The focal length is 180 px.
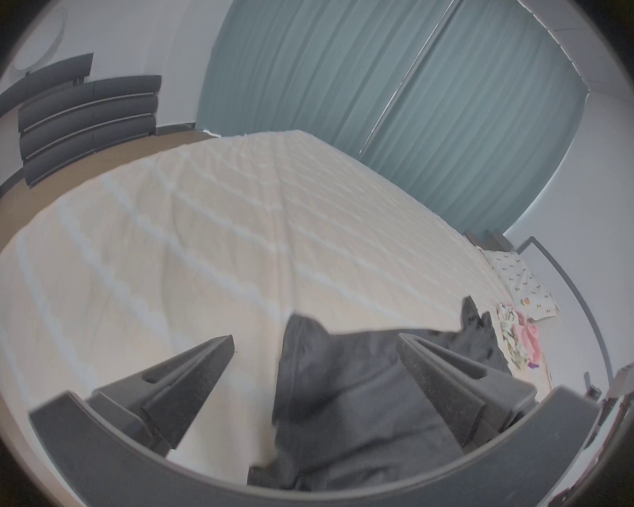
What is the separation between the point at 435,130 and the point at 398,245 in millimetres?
1252

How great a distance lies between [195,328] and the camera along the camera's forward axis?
0.419 feet

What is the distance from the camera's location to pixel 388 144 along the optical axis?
1154mm

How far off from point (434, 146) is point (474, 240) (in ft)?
3.053

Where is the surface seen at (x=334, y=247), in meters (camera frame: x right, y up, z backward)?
(0.029, 0.010, -0.294)

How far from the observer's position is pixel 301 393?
0.123 metres

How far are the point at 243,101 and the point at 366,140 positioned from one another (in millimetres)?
1134

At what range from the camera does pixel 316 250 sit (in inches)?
10.61

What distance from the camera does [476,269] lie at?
0.700 meters

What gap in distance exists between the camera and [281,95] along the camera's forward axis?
111.5 centimetres

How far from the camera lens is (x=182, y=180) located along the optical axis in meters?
0.232

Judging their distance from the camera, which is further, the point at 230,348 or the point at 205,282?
the point at 205,282

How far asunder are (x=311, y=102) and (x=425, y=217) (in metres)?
1.181

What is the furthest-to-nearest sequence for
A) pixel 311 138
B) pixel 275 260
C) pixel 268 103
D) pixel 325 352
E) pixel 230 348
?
pixel 268 103
pixel 311 138
pixel 275 260
pixel 325 352
pixel 230 348

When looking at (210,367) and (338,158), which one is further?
(338,158)

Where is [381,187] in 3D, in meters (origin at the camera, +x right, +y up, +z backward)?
(0.309, 0.313, -0.789)

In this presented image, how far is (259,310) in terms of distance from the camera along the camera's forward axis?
0.169 m

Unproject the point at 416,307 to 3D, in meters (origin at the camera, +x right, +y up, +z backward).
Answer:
(0.175, -0.094, -0.283)

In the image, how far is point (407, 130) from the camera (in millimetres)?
1057

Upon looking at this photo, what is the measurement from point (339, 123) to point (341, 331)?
145.6cm

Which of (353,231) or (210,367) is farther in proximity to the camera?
(353,231)

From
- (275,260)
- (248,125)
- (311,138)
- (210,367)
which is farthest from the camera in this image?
(248,125)

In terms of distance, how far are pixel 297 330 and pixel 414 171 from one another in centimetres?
150.3
